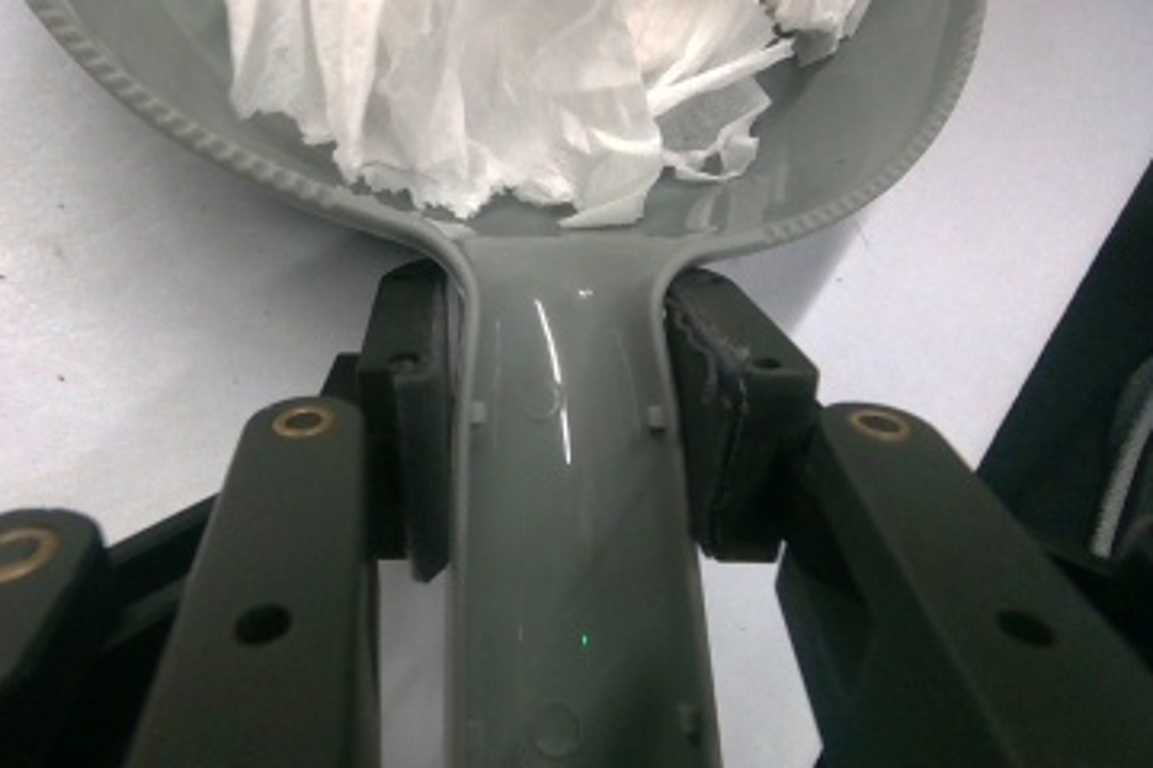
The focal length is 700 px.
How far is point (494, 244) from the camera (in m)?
0.108
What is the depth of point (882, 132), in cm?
11.9
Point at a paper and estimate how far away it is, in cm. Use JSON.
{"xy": [536, 100], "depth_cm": 12.1}
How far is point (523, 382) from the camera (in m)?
0.093
